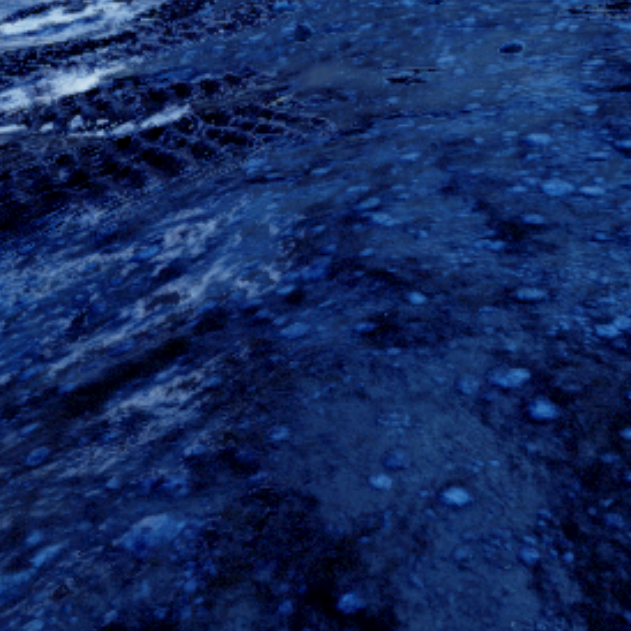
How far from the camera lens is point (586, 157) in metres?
2.12

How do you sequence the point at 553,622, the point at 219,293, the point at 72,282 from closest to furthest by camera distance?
the point at 553,622 → the point at 219,293 → the point at 72,282

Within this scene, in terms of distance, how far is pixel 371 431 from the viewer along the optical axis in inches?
53.6

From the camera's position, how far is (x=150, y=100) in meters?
3.97

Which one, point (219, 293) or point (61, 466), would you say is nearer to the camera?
point (61, 466)

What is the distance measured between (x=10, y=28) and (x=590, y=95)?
7381 mm

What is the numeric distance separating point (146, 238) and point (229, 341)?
84 cm

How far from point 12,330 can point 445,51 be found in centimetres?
237

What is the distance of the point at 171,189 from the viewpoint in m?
2.73

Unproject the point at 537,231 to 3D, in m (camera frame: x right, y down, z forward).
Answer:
(0.55, -0.22, 1.82)

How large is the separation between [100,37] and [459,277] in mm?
5420

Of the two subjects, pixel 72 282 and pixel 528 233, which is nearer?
pixel 528 233

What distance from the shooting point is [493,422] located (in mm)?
1320

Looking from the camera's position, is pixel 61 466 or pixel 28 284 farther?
pixel 28 284

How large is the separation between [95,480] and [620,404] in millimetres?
939

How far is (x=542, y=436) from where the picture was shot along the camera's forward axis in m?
1.27

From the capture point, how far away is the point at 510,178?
2095mm

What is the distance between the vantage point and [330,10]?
5121 millimetres

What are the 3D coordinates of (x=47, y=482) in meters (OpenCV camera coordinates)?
(-0.50, 0.29, 1.49)

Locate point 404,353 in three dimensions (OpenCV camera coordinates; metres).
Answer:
(0.18, 0.06, 1.53)

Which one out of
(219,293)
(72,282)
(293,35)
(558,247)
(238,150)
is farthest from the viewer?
(293,35)

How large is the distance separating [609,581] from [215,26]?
5.29 meters

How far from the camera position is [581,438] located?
1.25 m
